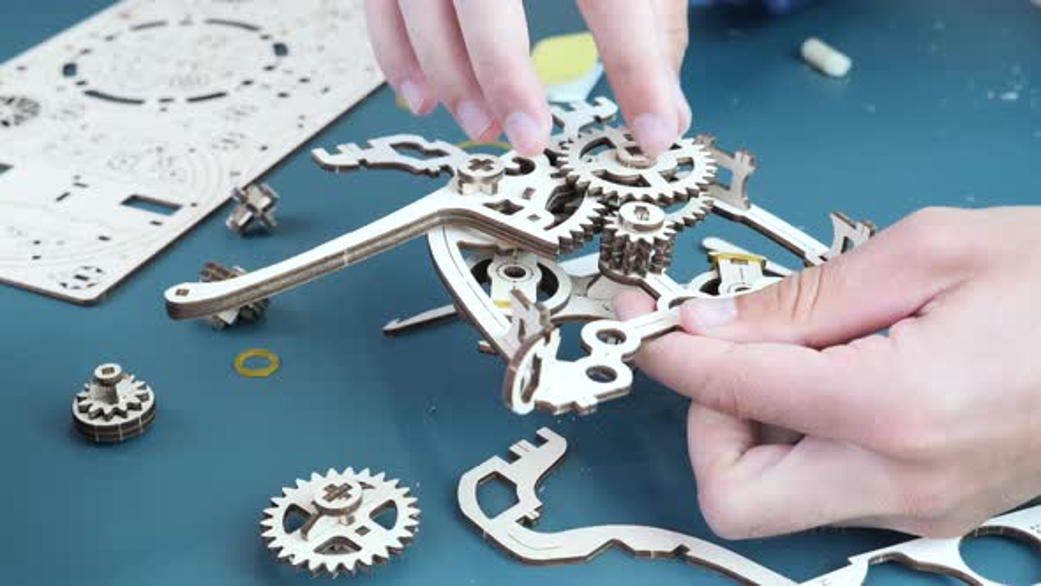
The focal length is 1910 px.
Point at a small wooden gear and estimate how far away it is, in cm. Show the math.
Location: (113, 406)
Edges: (73, 417), (154, 394)
Size in pixels = sqrt((154 - 73)**2 + (417 - 394)**2) = 84 px
Real size ~ 2.2 cm
Depth = focal length * real size / size in pixels = 1910 * 2.2 / 84 = 50.0 cm
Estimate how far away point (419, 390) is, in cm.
51.8
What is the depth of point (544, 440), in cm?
50.1
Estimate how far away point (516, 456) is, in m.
0.497
